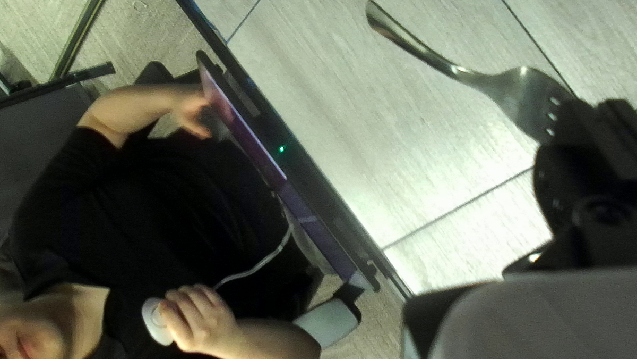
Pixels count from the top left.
Less than 100 centimetres from the camera: is that where the screen at 251,141 is? (Y/N)
Y.

how far the screen at 251,141 from the seated person at 148,208
Give it in cm. Leave out the unit.
20.7

Looking at this photo, what's the depth of pixel 112,226 (cm)? Leave out the unit.
82.9

Work out how far the seated person at 148,208 is from the camera's viewpoint. Give it in cm. Leave out the unit.
85.4

What's the depth to pixel 8,171 (cm)? Leave out the unit.
117.1

Please report the distance between the lens and pixel 351,318. Give it in cm. Leave out the unit.
117.9

